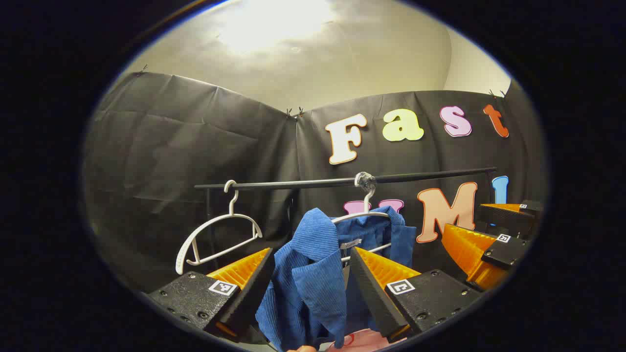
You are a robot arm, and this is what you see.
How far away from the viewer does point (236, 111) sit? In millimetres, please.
About 734 mm.
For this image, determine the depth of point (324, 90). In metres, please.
About 1.201 m.
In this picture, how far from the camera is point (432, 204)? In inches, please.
About 21.1 in.
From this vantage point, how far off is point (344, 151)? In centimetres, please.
About 87.4 cm.
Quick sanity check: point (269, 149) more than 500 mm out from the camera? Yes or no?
Yes.
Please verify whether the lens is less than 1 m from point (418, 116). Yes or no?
Yes.
